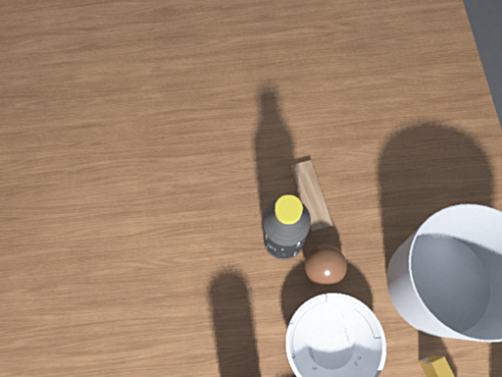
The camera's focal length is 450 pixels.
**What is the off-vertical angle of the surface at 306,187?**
90 deg

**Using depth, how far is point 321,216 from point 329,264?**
3.6 inches

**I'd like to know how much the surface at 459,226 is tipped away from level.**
87 deg

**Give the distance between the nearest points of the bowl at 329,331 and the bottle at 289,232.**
2.5 inches

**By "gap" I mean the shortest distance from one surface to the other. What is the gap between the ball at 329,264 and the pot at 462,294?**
2.4 inches

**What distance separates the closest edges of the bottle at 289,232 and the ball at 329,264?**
0.5 inches

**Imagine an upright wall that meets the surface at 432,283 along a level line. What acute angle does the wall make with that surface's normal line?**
0 deg

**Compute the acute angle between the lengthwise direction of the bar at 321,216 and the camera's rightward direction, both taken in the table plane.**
75 deg

